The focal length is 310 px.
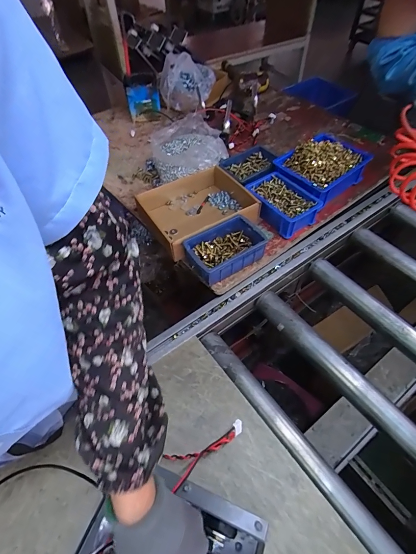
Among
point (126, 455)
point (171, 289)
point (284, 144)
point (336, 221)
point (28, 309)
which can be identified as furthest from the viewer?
point (171, 289)

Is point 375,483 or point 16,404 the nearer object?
point 16,404

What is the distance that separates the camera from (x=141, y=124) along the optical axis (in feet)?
3.21

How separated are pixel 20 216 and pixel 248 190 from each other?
1.855 ft

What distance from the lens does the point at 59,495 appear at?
1.373 ft

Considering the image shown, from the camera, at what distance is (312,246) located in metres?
0.69

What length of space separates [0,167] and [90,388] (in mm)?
193

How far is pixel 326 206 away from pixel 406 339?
1.067 feet

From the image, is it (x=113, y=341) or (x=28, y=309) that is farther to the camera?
(x=113, y=341)

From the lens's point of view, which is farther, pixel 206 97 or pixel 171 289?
pixel 171 289

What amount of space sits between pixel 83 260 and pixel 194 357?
0.32 metres

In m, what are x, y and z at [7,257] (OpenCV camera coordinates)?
(-0.110, -0.011, 0.168)

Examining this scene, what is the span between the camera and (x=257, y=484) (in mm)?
418

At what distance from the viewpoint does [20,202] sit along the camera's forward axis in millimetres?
159

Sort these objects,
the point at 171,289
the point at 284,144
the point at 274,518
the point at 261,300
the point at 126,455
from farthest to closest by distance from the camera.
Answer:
the point at 171,289, the point at 284,144, the point at 261,300, the point at 274,518, the point at 126,455

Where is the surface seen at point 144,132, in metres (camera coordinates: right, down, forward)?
(-0.191, -0.437, 0.929)

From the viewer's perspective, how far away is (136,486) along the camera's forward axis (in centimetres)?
25.2

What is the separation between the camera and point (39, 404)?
234 millimetres

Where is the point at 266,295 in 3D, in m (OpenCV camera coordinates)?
(0.118, 0.037, 0.616)

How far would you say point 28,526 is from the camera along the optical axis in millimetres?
400

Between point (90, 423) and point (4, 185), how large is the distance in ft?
0.71

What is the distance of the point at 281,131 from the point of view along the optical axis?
93.3 cm

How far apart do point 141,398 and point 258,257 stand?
0.41 m
